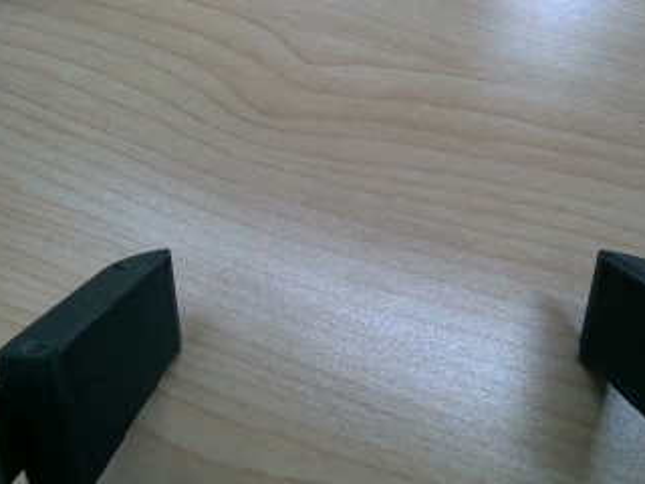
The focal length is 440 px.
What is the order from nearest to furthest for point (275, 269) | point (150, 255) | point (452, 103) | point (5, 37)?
point (150, 255), point (275, 269), point (452, 103), point (5, 37)

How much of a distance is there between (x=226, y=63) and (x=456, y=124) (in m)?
0.075

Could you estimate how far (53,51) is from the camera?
0.148 m

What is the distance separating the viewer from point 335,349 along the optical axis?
3.92 inches

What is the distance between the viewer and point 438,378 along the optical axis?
0.096 metres

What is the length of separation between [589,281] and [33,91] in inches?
6.66

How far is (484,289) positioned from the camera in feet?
0.343

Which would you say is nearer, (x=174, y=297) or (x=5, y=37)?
(x=174, y=297)

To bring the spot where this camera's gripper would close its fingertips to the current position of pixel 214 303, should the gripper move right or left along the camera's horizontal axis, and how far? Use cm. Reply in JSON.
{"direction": "left", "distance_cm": 3.9}

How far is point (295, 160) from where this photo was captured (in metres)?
0.123

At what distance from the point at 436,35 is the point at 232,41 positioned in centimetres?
6.8

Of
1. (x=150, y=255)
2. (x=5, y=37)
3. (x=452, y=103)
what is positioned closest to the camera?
(x=150, y=255)

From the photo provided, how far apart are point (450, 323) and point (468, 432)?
2.4 cm

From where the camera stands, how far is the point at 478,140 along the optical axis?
0.407 feet

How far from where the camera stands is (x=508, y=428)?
91 mm

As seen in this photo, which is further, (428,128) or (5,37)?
(5,37)

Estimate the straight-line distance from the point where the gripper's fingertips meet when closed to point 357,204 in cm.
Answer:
1.7

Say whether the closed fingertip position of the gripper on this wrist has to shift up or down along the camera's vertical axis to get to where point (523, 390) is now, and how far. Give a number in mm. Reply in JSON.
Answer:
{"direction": "down", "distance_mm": 26}

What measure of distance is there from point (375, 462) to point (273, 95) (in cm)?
10.4

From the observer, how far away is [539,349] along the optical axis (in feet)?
0.321

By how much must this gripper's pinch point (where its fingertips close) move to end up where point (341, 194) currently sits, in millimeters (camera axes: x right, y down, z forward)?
(-8, -19, 6)

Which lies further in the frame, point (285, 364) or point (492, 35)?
point (492, 35)

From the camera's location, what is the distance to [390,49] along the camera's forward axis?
0.142 m

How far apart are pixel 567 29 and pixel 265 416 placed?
153 millimetres

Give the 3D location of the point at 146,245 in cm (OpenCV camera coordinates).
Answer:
(-4.5, 0.1, 11.3)

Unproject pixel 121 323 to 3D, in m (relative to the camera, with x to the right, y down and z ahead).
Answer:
(-0.031, 0.013, 0.068)

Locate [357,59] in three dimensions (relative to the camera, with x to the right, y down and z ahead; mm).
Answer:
(11, -59, 140)
